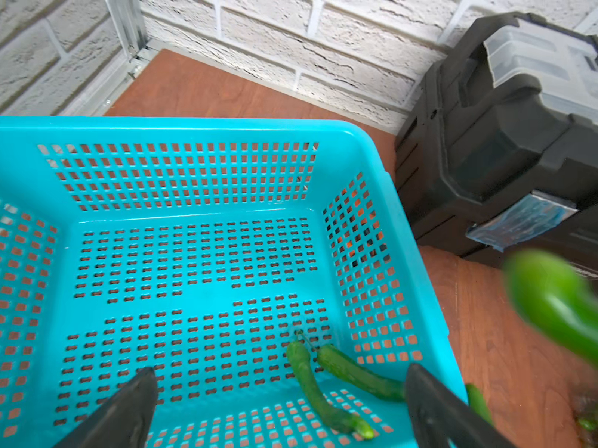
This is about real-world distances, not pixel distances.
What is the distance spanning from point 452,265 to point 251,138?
0.973 ft

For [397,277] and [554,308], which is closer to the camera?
[554,308]

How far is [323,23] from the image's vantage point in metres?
0.366

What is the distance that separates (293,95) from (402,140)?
0.653 feet

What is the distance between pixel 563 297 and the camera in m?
0.091

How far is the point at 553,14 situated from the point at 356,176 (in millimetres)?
296

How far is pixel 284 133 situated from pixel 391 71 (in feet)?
0.828

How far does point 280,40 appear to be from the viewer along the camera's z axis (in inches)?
15.65

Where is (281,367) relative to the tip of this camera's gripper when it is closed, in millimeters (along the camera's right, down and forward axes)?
(-12, 81, 151)

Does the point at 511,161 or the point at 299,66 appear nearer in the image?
the point at 511,161

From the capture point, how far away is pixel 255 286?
0.891ft

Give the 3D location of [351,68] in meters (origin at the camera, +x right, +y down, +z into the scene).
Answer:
(0.081, -0.227, 0.404)

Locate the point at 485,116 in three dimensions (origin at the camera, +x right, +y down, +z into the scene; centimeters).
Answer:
(15.8, -8.6, 22.7)

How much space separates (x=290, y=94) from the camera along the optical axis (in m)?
0.449

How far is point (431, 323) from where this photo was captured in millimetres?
190

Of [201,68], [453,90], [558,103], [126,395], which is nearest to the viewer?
[126,395]

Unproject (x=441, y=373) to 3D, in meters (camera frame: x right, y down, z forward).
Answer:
(0.098, 0.097, 0.177)

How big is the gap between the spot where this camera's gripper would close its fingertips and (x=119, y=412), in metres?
0.053

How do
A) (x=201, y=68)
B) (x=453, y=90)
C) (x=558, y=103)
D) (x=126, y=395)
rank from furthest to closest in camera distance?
(x=201, y=68), (x=453, y=90), (x=558, y=103), (x=126, y=395)

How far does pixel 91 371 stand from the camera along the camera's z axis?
0.685ft

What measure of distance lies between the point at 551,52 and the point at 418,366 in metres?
0.298

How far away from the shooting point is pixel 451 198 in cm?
24.7

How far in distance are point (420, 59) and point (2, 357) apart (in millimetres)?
542

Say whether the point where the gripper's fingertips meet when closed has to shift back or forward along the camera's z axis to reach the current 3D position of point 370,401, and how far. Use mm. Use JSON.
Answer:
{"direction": "forward", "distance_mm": 110}

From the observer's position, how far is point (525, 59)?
226 millimetres

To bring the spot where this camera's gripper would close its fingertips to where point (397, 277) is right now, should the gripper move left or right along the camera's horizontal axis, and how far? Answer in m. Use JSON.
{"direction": "right", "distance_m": 0.087}
